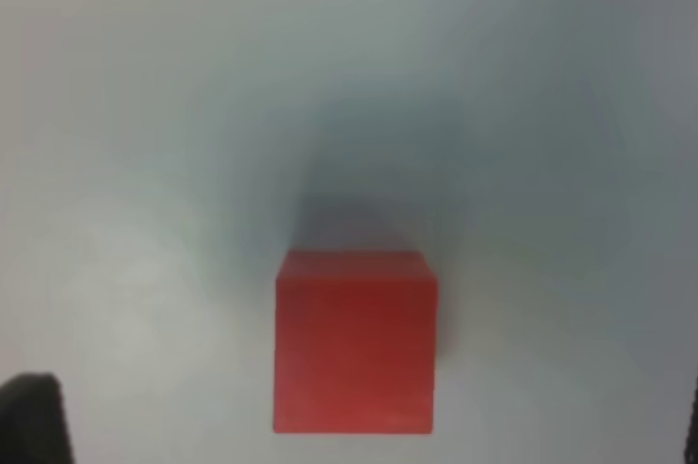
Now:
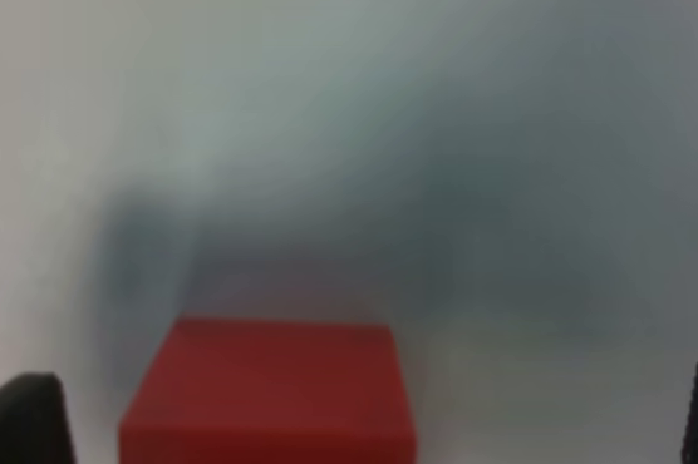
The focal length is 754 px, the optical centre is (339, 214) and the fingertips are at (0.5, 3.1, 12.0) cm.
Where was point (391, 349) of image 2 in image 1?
[419, 261]
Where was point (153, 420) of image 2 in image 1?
[293, 275]
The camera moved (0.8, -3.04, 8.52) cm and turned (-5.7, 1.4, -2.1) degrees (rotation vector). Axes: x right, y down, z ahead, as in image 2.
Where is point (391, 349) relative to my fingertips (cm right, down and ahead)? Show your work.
Same point in image 1: (419, 261)
Lens distortion: small
Corrected for the turn = (419, 261) rotated by (5.7, -1.4, 2.1) degrees = (400, 188)
Shift in y = 188 - 349 = -161 px
Pixels from centre = 188 - 214 = -26 px
Depth = (focal length * move down - pixels from centre * move ahead) / shift = (754 * (-3.04) - (-26) * 8.52) / (-161) = (-2292.16 - (-221.52)) / (-161) = -2070.64 / (-161) = 12.9 cm
Right of the camera = (x - centre x) * depth / focal length = (391 - 339) * 12.9 / 754 = 0.9 cm
Down from the camera = (y - centre y) * depth / focal length = (349 - 214) * 12.9 / 754 = 2.3 cm
Offset = (right, down, depth) - fingertips = (0.9, 2.3, 12.9) - (0.5, 3.1, 12.0) = (0.4, -0.8, 0.9) cm
If I closed now, would that point be between the fingertips? maybe
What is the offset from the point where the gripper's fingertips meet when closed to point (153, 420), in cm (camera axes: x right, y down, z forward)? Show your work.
Same point in image 1: (293, 275)
Lens distortion: small
Corrected for the turn = (293, 275) rotated by (5.7, -1.4, 2.1) degrees = (274, 198)
Shift in y = 198 - 420 = -222 px
Pixels from centre = 198 - 214 = -16 px
Depth = (focal length * move down - pixels from centre * move ahead) / shift = (754 * (-3.04) - (-16) * 8.52) / (-222) = (-2292.16 - (-136.32)) / (-222) = -2155.84 / (-222) = 9.7 cm
Right of the camera = (x - centre x) * depth / focal length = (153 - 339) * 9.7 / 754 = -2.4 cm
Down from the camera = (y - centre y) * depth / focal length = (420 - 214) * 9.7 / 754 = 2.7 cm
Offset = (right, down, depth) - fingertips = (-2.4, 2.7, 9.7) - (0.5, 3.1, 12.0) = (-2.9, -0.4, -2.3) cm
If I closed now, would that point be between the fingertips? maybe
